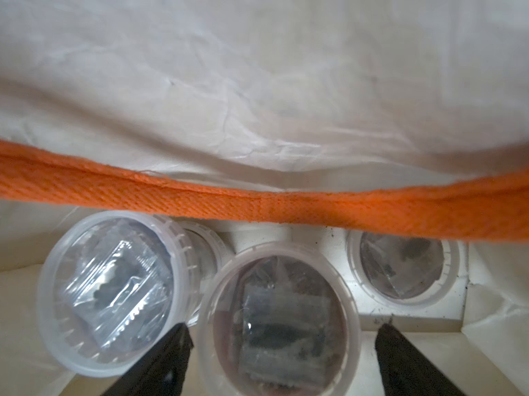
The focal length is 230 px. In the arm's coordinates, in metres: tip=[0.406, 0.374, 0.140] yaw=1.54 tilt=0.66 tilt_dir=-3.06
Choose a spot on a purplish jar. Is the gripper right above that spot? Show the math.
Purplish jar: at (279, 330)
Where the gripper would land: (283, 335)
Gap right in the image: about -0.002 m
Gap up in the image: about 0.001 m
Image right, in the arm's axes = (cos(yaw), sin(yaw)) = (cos(1.54), sin(1.54)) = (0.031, 1.000)
Image up, in the arm's axes = (-sin(yaw), cos(yaw)) = (-1.000, 0.031)
Move = gap right * image right + gap up * image up = -0.002 * (0.031, 1.000) + 0.001 * (-1.000, 0.031) = (-0.001, -0.002) m
Goal = tip + move = (0.406, 0.374) + (-0.001, -0.002) = (0.405, 0.372) m
Length of the move = sqrt((-0.001)^2 + (-0.002)^2) = 0.002 m
Lined up (within 0.02 m)? 0.002 < 0.02, so yes
